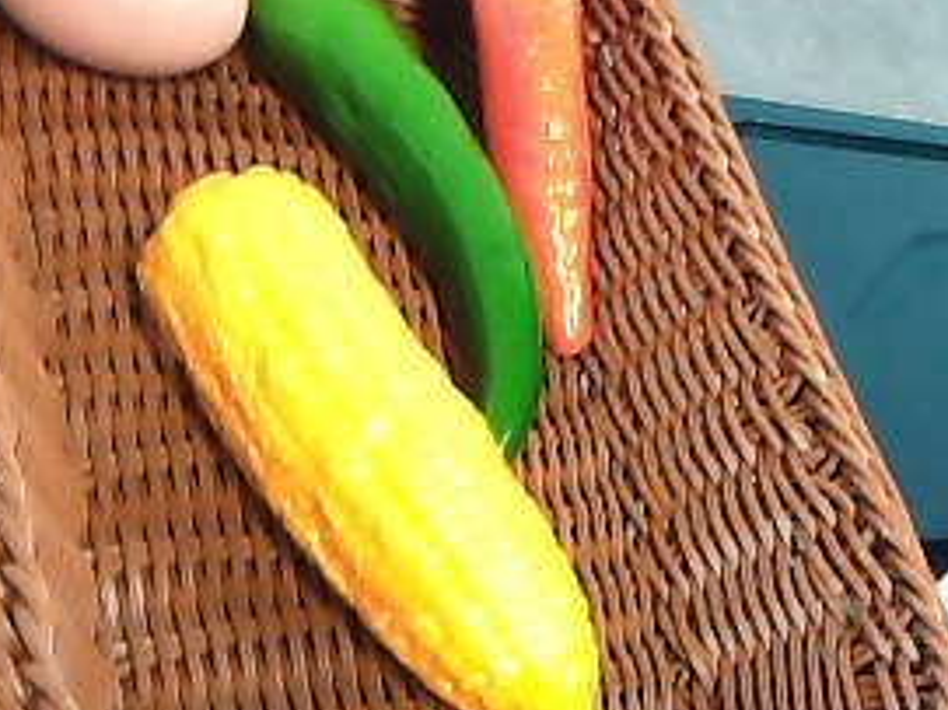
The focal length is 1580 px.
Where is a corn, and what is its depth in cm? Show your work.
Position in the image: (372, 456)
Opposite edges: (288, 530), (468, 403)
Size in pixels = √((468 − 288)² + (530 − 403)²) = 220 px
True size ≈ 4.5 cm
Distance from the camera = focal length × true size / size in pixels = 1580 × 4.5 / 220 = 32.3 cm
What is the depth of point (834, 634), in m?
0.356
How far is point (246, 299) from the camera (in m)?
0.318
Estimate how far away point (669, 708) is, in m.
0.368
